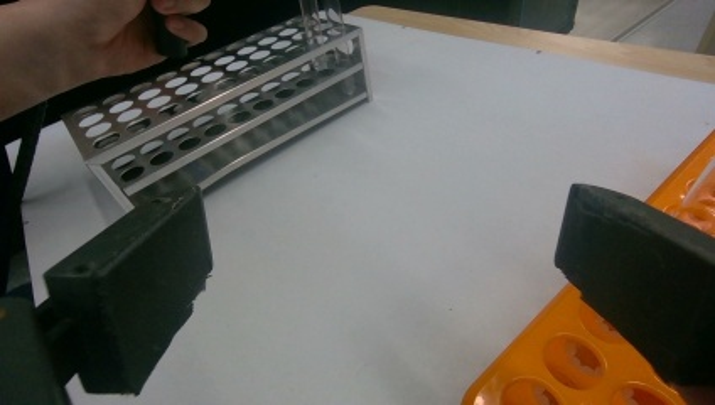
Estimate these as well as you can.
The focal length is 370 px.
<question>Is the surface at (x=429, y=348) out past 110 mm from the camera? Reply YES or NO.</question>
<answer>YES.</answer>
<question>Depth to the surface at (x=137, y=299), please. Answer in mm.</question>
<answer>64 mm.</answer>
<question>camera to the surface at (x=555, y=210) distance pls
Answer in mm.</question>
<answer>233 mm.</answer>
<question>Please estimate how far the surface at (x=127, y=31) lies from the surface at (x=677, y=112). Answer in mm.</question>
<answer>434 mm.</answer>
<question>What's the range from the camera to the surface at (x=439, y=31), in mm?</question>
<answer>528 mm.</answer>
<question>With the surface at (x=677, y=112) as zero, what's the depth of the surface at (x=553, y=93), in mm?</question>
<answer>49 mm.</answer>
<question>What distance separates the surface at (x=555, y=210) from the surface at (x=553, y=93), in mm?</question>
<answer>152 mm.</answer>
